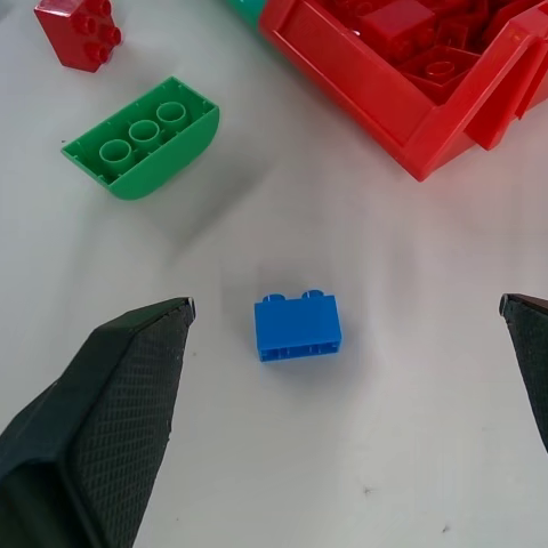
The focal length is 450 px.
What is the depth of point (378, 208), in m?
0.218
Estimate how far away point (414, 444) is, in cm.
17.0
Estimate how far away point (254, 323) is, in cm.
18.4
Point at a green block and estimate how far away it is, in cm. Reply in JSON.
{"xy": [156, 136], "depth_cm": 18.9}
